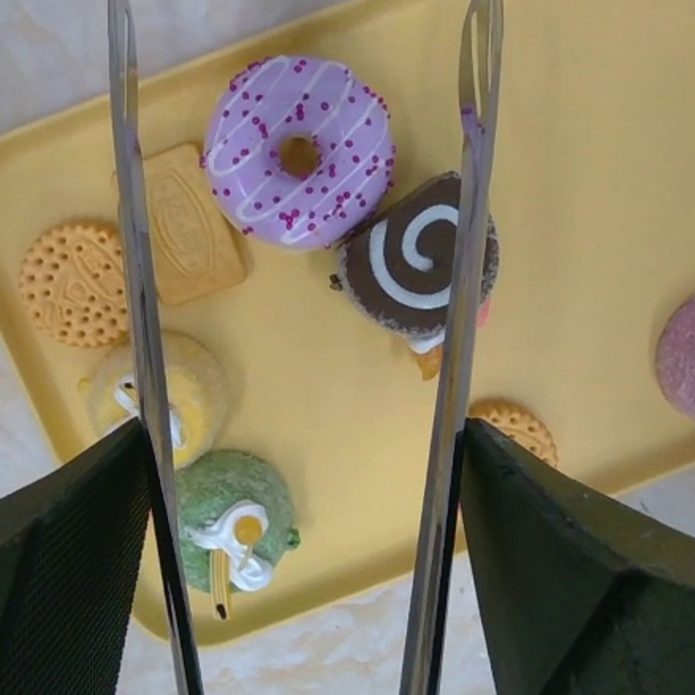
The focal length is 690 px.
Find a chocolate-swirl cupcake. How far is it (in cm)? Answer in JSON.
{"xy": [394, 279], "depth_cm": 24.3}
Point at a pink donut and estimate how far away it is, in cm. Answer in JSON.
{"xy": [296, 97], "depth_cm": 23.3}
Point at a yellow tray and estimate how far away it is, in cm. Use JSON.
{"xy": [637, 205], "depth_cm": 27.7}
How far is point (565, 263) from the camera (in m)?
0.28
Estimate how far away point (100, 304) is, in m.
0.26
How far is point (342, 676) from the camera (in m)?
0.31
